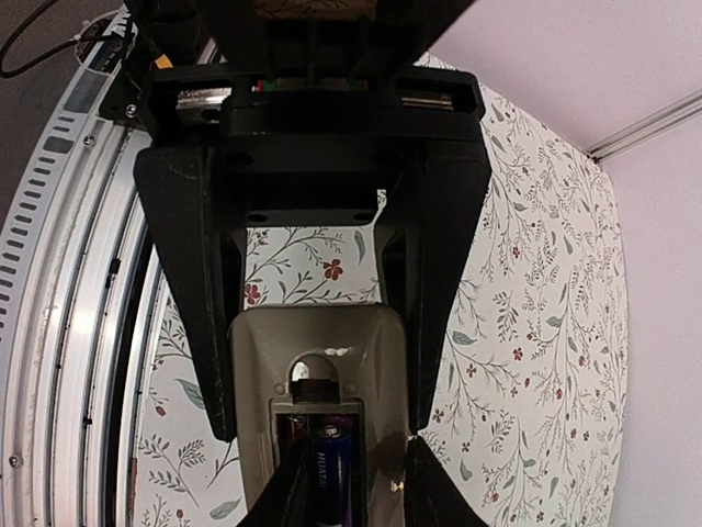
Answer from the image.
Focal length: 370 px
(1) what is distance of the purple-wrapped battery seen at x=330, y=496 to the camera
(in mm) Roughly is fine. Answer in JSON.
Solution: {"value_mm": 82}
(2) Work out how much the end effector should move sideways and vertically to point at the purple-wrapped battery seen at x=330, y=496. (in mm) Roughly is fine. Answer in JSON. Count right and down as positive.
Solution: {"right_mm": -7, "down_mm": 2}
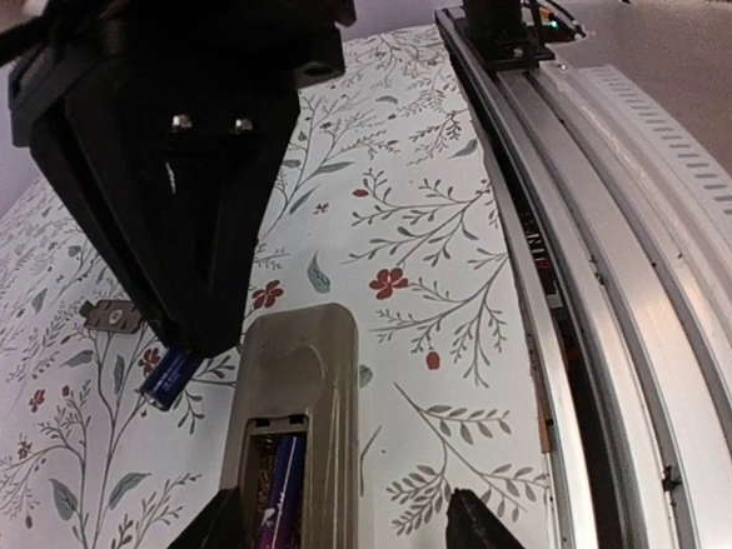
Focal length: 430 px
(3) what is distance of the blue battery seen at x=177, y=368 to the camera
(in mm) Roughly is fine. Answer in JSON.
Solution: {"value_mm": 109}
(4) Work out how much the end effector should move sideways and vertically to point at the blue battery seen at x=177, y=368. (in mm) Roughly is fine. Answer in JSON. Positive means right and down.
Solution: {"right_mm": -46, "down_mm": -22}
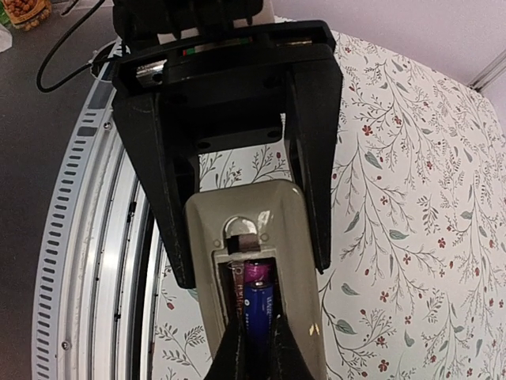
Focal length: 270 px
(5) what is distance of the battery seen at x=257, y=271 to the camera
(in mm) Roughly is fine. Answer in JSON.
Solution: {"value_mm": 93}
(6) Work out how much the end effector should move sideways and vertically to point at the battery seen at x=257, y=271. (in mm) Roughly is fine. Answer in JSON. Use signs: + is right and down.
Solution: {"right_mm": 0, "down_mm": -21}
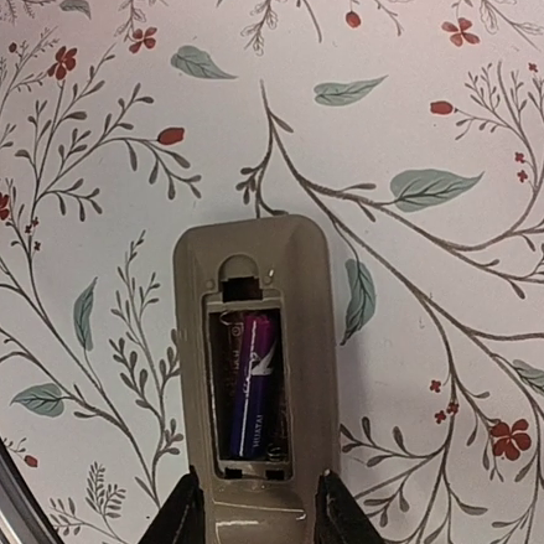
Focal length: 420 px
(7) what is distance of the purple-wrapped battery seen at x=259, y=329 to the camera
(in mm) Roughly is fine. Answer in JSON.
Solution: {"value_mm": 120}
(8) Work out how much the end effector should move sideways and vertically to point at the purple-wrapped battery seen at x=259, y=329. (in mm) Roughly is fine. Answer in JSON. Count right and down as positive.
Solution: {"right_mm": 1, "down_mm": -22}
